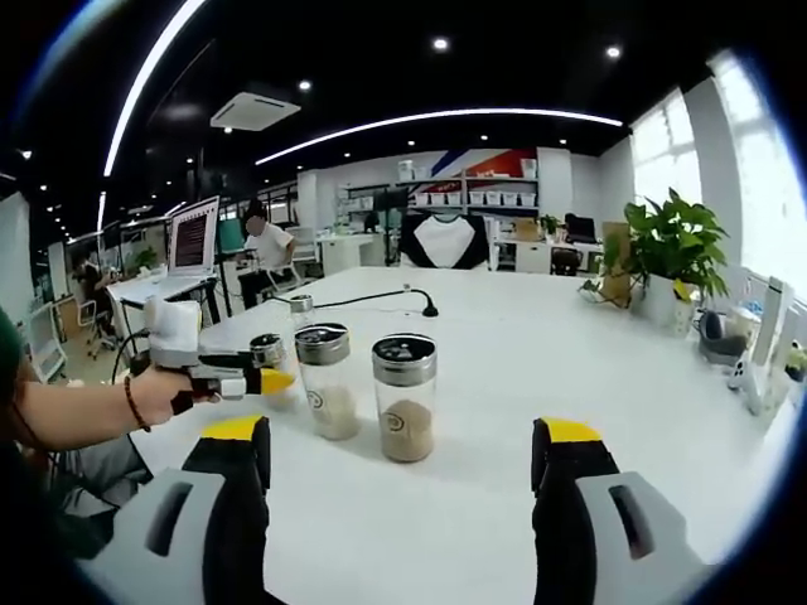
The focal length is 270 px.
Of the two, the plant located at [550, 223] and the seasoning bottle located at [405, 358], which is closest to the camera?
The seasoning bottle.

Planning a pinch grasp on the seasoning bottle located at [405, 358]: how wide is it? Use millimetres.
47 millimetres.

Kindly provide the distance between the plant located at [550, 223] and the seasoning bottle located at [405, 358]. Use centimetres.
318 centimetres.

